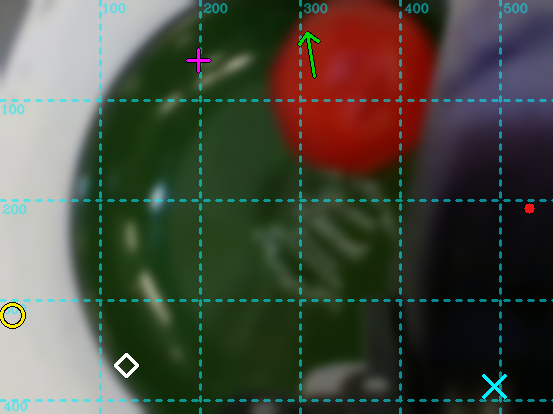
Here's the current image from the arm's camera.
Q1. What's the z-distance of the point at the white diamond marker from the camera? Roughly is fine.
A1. approximately 0.45 m

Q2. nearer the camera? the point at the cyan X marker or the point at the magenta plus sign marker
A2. the point at the cyan X marker

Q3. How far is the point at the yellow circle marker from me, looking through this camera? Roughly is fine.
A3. approximately 0.50 m

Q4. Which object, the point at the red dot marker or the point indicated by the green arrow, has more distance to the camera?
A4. the point indicated by the green arrow

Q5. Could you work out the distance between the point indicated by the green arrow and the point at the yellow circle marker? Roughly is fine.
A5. approximately 0.21 m

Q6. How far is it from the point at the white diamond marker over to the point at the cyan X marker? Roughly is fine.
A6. approximately 0.31 m

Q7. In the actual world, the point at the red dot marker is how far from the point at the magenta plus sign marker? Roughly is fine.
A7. approximately 0.33 m

